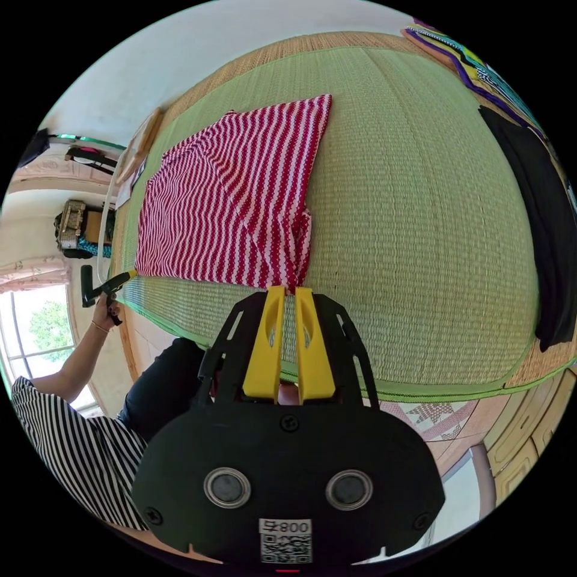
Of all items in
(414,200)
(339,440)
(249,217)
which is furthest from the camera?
(249,217)

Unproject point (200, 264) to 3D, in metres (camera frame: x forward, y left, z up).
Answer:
(0.221, 0.126, 0.041)

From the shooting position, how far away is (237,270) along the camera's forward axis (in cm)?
19.6

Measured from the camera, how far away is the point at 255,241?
176mm

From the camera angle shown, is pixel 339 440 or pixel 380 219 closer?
pixel 339 440

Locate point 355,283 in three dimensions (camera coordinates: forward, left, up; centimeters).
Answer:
(15.1, -6.3, 0.9)

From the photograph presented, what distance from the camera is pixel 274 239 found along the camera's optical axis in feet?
0.557

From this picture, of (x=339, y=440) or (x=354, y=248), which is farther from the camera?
(x=354, y=248)

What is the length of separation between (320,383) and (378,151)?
216 millimetres

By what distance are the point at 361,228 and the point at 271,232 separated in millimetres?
92

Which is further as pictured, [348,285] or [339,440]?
[348,285]

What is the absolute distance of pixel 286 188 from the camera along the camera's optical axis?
16.6 cm

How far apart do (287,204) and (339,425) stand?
0.184 metres

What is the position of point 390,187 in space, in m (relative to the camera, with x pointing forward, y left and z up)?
(0.129, -0.101, 0.104)

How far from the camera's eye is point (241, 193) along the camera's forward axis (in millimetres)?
188

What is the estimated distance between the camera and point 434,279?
0.120 meters

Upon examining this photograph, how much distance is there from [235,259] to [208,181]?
0.487 ft

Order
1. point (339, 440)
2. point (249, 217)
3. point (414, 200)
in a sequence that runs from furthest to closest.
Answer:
point (249, 217) > point (414, 200) > point (339, 440)

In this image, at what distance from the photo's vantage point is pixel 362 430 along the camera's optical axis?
0.041 metres

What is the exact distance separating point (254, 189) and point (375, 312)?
7.61 inches

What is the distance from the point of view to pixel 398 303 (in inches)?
5.34

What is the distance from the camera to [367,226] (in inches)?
5.63

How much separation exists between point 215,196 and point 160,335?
1.821 meters
